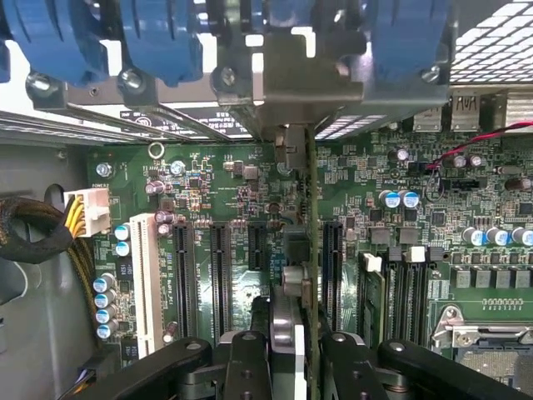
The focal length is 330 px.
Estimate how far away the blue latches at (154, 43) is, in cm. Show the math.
Real size ≈ 1.2 cm
Edges: (127, 43), (200, 43)
Apparent size = 200 − 127 = 73 px
Depth = focal length × real size / apparent size = 330 × 1.2 / 73 = 5.4 cm
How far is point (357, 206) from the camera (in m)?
0.18
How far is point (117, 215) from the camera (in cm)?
18.4
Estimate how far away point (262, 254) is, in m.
0.18
